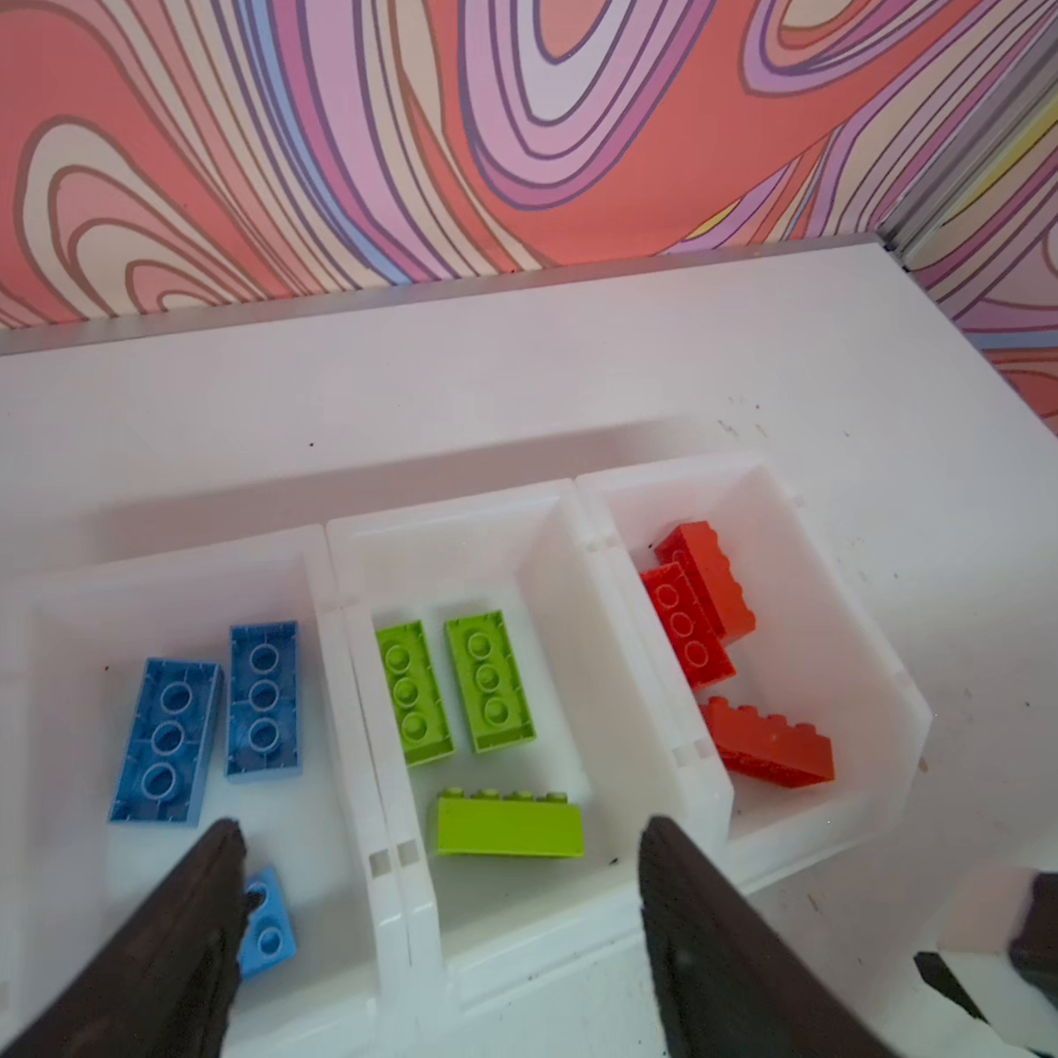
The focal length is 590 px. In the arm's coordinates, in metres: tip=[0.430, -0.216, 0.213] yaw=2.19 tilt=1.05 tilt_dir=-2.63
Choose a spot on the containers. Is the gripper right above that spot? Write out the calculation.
Containers: pixel (356, 549)
Where the gripper would land: (371, 895)
Offset right in the image ≈ -0.013 m
Offset up in the image ≈ 0.119 m
Image right, in the arm's axes = (cos(yaw), sin(yaw)) = (cos(2.19), sin(2.19)) = (-0.580, 0.814)
Image up, in the arm's axes = (-sin(yaw), cos(yaw)) = (-0.814, -0.580)
Move = offset right · image right + offset up · image up = -0.013 · (-0.580, 0.814) + 0.119 · (-0.814, -0.580) = (-0.089, -0.080) m
New position = tip + move = (0.430, -0.216) + (-0.089, -0.080) = (0.341, -0.296) m
Length of the move = √((-0.089)² + (-0.080)²) = 0.120 m
Lined up (within 0.02 m)? 0.120 ≥ 0.02, so no
